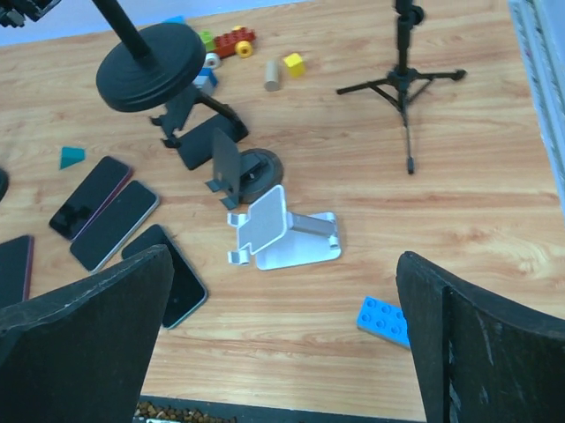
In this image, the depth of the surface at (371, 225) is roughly 484 mm.
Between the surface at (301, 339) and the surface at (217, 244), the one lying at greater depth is the surface at (217, 244).
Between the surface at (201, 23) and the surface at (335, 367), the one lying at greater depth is the surface at (201, 23).
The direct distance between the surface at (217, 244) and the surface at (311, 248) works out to 134 mm.
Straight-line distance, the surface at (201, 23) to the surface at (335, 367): 698 mm.
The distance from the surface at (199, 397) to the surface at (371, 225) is 291 mm.
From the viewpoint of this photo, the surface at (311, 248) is 480 mm away.
